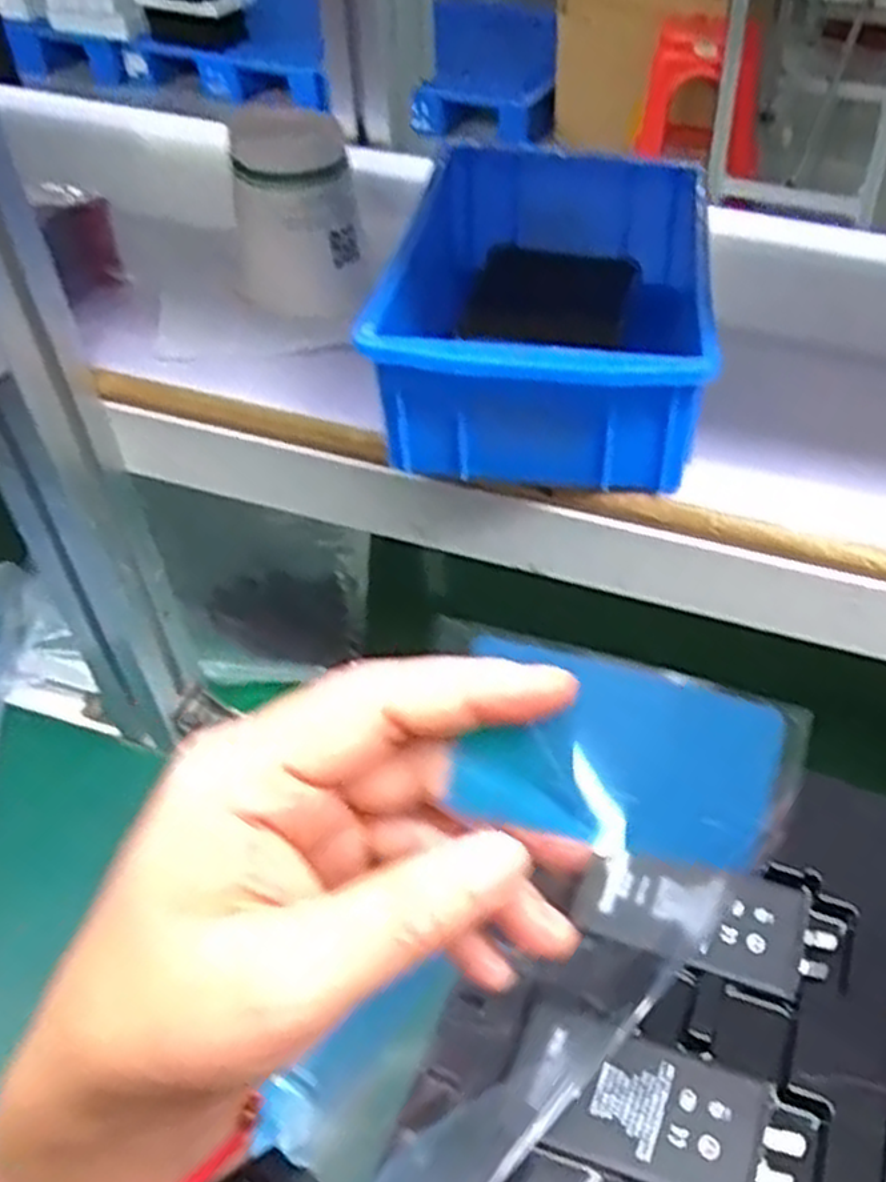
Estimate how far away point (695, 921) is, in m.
0.356
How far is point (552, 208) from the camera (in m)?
0.401
